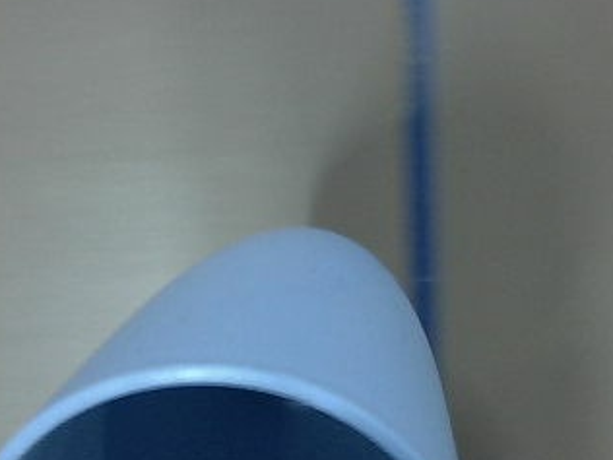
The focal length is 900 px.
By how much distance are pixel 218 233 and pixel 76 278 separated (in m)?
0.051

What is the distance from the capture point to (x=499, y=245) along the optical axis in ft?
0.997

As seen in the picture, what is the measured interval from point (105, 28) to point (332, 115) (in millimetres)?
81

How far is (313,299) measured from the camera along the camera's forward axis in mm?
158

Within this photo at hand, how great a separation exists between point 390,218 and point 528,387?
7.6 cm

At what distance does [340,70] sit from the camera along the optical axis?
0.985 feet

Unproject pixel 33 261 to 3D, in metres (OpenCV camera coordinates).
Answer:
(-0.092, 0.010, 0.316)

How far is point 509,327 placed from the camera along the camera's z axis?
1.008 ft

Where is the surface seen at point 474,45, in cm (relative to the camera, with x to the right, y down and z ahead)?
(5.6, -6.2, 29.6)

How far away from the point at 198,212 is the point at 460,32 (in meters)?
0.108

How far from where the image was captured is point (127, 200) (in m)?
0.311

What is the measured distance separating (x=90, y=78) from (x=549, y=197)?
160 mm

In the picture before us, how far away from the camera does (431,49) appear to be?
297 mm

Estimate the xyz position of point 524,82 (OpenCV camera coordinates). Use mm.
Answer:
(73, -50, 296)

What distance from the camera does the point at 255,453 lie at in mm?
218

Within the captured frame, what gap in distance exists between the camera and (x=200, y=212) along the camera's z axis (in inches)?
12.19

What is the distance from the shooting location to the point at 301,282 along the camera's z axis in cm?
16.8

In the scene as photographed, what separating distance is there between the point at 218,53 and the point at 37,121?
6.5 cm
